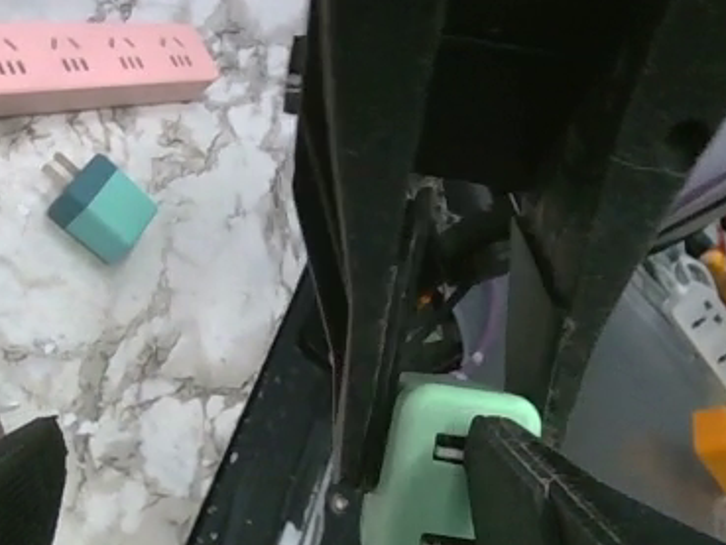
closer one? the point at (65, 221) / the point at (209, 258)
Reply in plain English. The closer one is the point at (65, 221).
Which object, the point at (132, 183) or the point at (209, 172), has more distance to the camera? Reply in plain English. The point at (209, 172), it's more distant.
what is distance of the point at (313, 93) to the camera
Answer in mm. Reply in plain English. 180 millimetres.
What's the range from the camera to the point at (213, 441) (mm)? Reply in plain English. 461 millimetres or so.
